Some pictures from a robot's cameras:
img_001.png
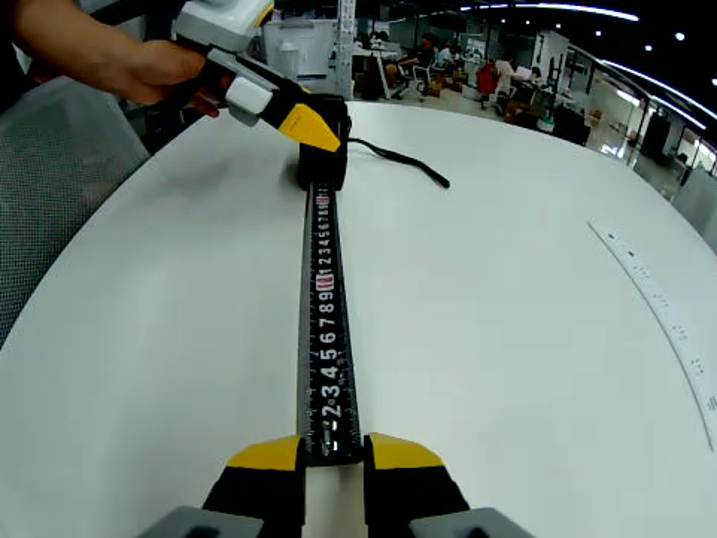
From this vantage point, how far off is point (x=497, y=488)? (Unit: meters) 0.113
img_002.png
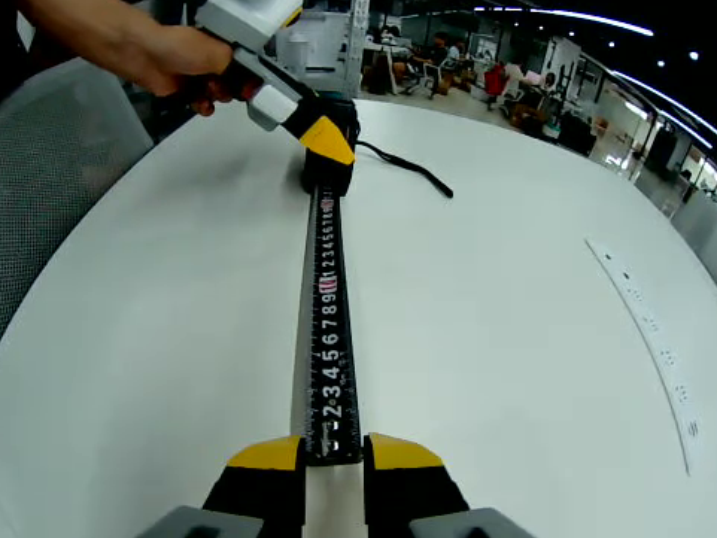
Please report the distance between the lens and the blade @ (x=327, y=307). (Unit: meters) 0.179
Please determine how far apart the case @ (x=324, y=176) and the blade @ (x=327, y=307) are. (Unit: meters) 0.153
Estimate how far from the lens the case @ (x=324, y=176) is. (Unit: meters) 0.285
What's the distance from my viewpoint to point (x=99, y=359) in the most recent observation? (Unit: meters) 0.142
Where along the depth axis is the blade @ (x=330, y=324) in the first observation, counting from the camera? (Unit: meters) 0.163
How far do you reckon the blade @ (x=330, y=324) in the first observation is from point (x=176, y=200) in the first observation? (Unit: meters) 0.227
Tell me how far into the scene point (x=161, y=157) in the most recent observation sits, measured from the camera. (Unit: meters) 0.343
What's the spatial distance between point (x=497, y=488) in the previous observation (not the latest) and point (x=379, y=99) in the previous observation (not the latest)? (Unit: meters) 4.658
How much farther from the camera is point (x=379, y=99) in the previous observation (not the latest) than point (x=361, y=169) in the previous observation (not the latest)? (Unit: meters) 3.676
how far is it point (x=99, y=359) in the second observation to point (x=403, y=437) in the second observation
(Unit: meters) 0.189
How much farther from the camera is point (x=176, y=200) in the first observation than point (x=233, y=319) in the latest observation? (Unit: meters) 0.094
